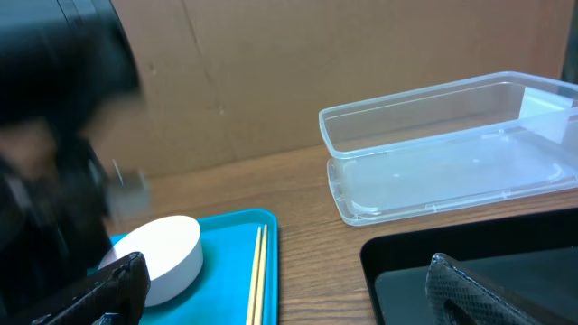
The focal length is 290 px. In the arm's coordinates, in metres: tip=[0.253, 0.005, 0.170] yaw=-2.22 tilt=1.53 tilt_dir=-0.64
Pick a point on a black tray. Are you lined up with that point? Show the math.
Black tray: pixel (533, 239)
Going straight down, the gripper lands: below the image
Offset right in the image ≈ 0.208 m
Offset up in the image ≈ 0.151 m
Image right, in the arm's axes = (cos(yaw), sin(yaw)) = (cos(-2.22), sin(-2.22)) = (-0.605, -0.797)
Image up, in the arm's axes = (-sin(yaw), cos(yaw)) = (0.797, -0.605)
Move = offset right × image right + offset up × image up = 0.208 × (-0.605, -0.797) + 0.151 × (0.797, -0.605) = (-0.005, -0.257) m
Goal = tip + move = (0.253, 0.005) + (-0.005, -0.257) = (0.248, -0.252) m
Distance to move = √((-0.005)² + (-0.257)²) = 0.257 m
Lined up (within 0.02 m)? 0.257 ≥ 0.02, so no
